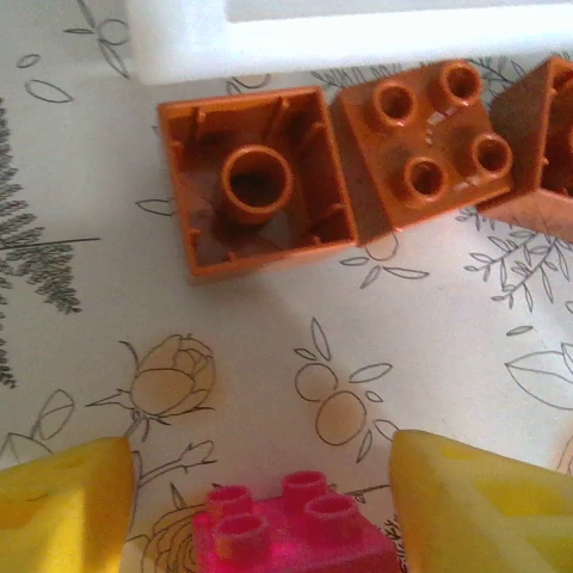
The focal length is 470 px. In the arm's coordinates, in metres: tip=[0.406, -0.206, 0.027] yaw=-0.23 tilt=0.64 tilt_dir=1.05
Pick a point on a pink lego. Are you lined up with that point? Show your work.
Pink lego: at (290, 525)
Going straight down, the gripper lands at: (253, 450)
Gap right in the image ≈ 0.003 m
Gap up in the image ≈ -0.010 m
Image right, in the arm's axes = (cos(yaw), sin(yaw)) = (cos(-0.23), sin(-0.23)) = (0.974, -0.228)
Image up, in the arm's axes = (-sin(yaw), cos(yaw)) = (0.228, 0.974)
Move = gap right × image right + gap up × image up = 0.003 × (0.974, -0.228) + (-0.010) × (0.228, 0.974) = (0.001, -0.010) m
Target = tip + move = (0.406, -0.206) + (0.001, -0.010) = (0.407, -0.216) m
Length of the move = √(0.001² + (-0.010)²) = 0.010 m
Lined up (within 0.02 m)? 0.010 < 0.02, so yes
